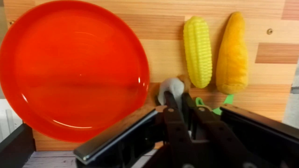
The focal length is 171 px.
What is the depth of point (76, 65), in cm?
23.3
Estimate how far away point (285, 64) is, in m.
0.253
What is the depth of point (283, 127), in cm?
10.0
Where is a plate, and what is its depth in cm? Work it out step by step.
Location: (74, 58)
Edge pixels: (9, 105), (132, 30)
Apparent span = sqrt((132 - 9)^2 + (105 - 30)^2) = 144 px
Actual span: about 18.4 cm
Distance from the camera = focal length * actual span / apparent span = 171 * 18.4 / 144 = 21.8 cm
